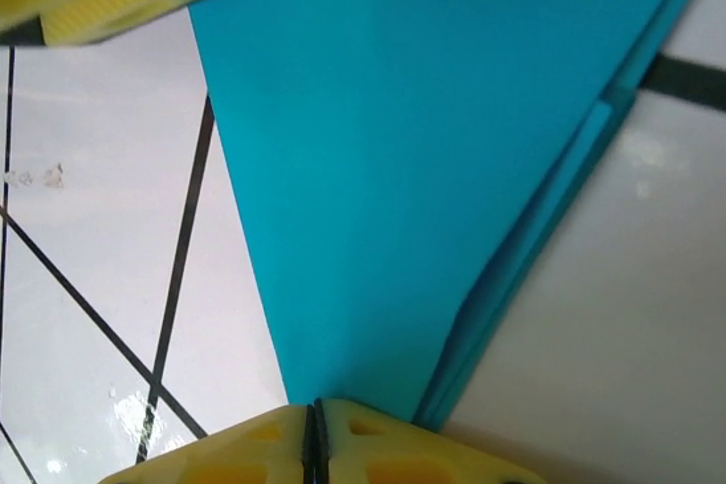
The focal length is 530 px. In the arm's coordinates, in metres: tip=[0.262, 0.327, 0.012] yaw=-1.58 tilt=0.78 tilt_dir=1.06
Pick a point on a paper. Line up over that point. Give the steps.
Paper: at (440, 113)
Going straight down, the gripper lands at: (329, 423)
Offset right in the picture ≈ 0.024 m
Offset up in the picture ≈ 0.053 m
Picture right, in the arm's axes = (cos(yaw), sin(yaw)) = (cos(-1.58), sin(-1.58)) = (-0.009, -1.000)
Picture up, in the arm's axes = (-sin(yaw), cos(yaw)) = (1.000, -0.009)
Move = offset right · picture right + offset up · picture up = 0.024 · (-0.009, -1.000) + 0.053 · (1.000, -0.009) = (0.053, -0.024) m
New position = tip + move = (0.262, 0.327) + (0.053, -0.024) = (0.315, 0.303) m
Distance to move = √(0.053² + (-0.024)²) = 0.058 m
Lined up before the move (within 0.02 m)? 0.058 ≥ 0.02, so no
